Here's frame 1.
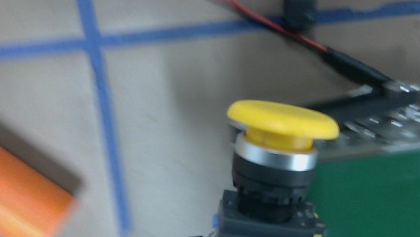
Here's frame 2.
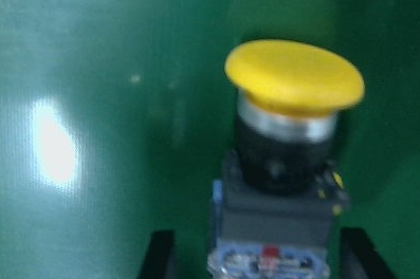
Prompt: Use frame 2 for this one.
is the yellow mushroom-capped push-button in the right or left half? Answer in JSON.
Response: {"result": "right"}

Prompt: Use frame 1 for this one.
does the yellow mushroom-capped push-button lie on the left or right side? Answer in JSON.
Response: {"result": "right"}

